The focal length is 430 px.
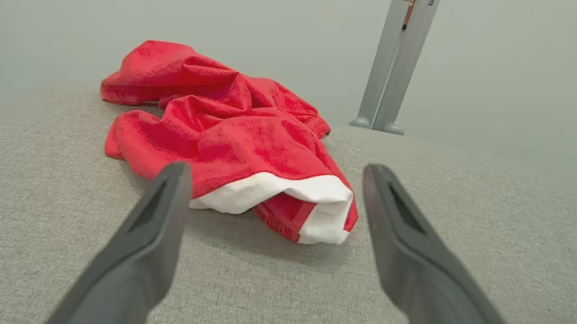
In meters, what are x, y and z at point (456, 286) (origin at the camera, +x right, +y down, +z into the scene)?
(0.028, 0.021, 0.074)

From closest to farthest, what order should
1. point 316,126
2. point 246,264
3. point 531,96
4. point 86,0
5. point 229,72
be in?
point 246,264, point 229,72, point 316,126, point 86,0, point 531,96

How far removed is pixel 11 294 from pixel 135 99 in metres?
0.24

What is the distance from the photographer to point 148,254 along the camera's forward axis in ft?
0.25

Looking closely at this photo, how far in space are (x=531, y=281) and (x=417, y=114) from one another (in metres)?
0.56

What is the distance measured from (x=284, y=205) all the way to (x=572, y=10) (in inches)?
28.47

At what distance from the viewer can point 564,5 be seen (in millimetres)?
734

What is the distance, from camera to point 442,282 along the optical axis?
0.245 ft

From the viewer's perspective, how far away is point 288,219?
0.910ft

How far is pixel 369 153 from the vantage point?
1.470ft

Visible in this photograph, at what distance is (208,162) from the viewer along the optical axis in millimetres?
298

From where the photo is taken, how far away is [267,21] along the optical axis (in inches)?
30.03

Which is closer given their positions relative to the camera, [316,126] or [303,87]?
[316,126]

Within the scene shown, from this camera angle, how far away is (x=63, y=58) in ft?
2.62

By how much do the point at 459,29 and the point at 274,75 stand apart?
33.3 cm

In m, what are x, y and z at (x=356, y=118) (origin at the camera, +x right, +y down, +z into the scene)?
(0.133, -0.087, 0.855)
